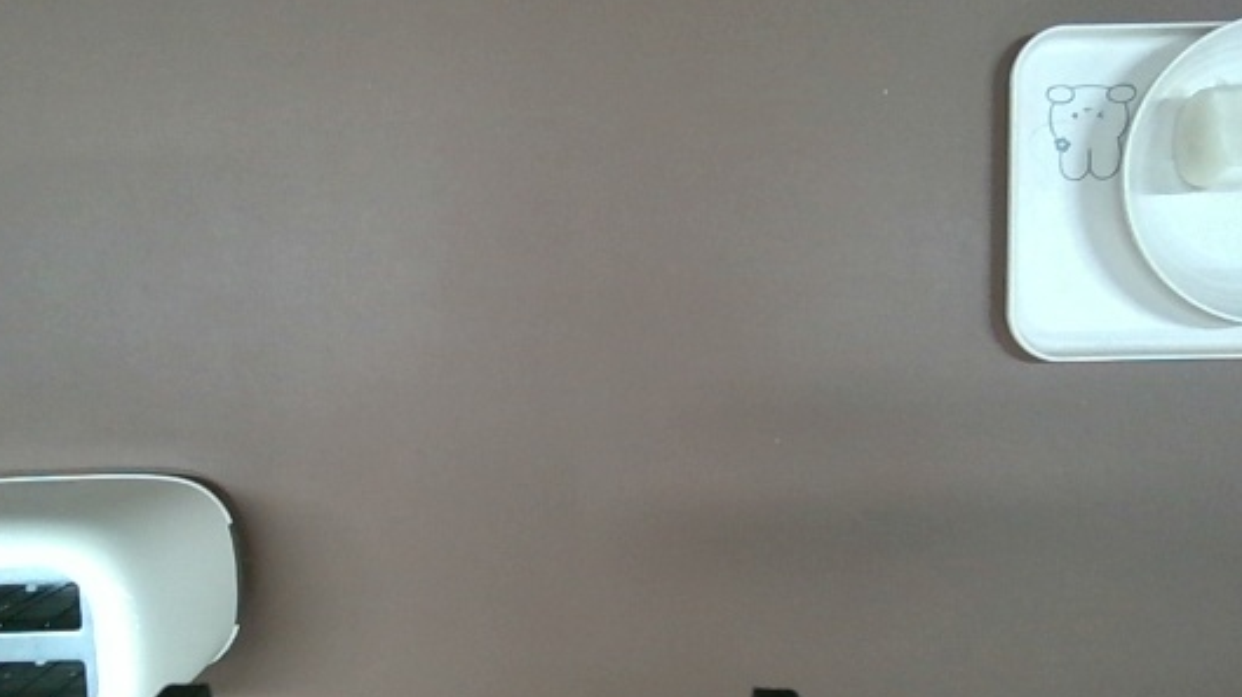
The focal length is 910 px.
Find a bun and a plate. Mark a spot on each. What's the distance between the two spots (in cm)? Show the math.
Bun: pixel (1217, 139), depth ~ 59.7 cm
Plate: pixel (1210, 259), depth ~ 60.9 cm
Offset in the image plane ~ 7.8 cm
Depth offset = 60.9 - 59.7 = 1.2 cm
Straight-line distance = sqrt(offset in the image plane**2 + depth offset**2) = sqrt(7.8**2 + 1.2**2) = 7.9 cm
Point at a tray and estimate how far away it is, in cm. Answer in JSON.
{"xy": [1060, 296], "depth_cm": 61.1}
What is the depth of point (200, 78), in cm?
60.4
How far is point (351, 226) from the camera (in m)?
0.611
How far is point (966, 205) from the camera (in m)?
0.611
